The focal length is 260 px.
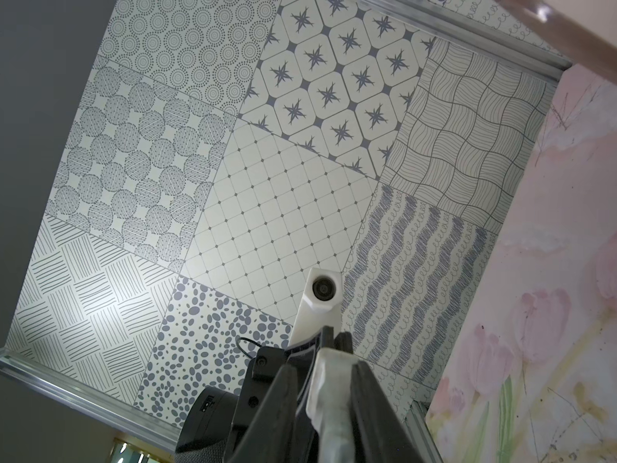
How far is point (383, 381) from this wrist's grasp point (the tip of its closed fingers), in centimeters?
58.5

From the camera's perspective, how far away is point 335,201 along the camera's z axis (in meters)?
0.569

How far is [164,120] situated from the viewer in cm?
58.6

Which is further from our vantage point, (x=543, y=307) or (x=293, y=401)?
(x=543, y=307)

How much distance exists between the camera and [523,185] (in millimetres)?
472

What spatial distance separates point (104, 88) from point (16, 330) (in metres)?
0.570

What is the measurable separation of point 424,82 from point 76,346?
3.198 ft

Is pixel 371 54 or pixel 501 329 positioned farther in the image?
pixel 371 54

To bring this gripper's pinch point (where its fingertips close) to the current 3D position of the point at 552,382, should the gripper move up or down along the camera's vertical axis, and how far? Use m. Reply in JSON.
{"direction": "down", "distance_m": 0.125}

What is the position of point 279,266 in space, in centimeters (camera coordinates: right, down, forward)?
(-6.4, 7.4, 59.3)

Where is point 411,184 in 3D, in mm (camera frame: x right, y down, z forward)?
(226, -96, 553)

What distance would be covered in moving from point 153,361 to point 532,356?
741 millimetres

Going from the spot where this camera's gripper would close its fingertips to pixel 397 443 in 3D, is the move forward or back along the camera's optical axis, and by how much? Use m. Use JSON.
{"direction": "back", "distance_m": 0.037}

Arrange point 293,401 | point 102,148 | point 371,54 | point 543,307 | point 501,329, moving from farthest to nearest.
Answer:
point 102,148, point 371,54, point 501,329, point 543,307, point 293,401

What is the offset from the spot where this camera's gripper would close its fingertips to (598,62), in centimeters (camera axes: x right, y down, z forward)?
(11.4, -11.3, 0.3)

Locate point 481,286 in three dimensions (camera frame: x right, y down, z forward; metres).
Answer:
(0.342, 0.100, 0.493)

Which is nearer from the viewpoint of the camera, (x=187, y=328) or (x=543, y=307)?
(x=543, y=307)

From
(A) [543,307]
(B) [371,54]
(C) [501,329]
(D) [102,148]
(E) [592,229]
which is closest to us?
(E) [592,229]

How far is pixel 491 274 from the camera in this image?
0.480 meters

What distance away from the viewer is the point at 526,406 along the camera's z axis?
1.080 ft

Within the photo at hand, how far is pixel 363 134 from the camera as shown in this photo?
0.555m

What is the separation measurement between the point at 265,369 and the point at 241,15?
0.652 m

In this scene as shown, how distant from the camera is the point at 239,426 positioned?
0.172 meters

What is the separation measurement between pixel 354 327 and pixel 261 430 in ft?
1.818

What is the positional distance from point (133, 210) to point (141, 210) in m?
0.019

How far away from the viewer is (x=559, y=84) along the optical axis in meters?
0.467

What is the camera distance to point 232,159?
22.85 inches
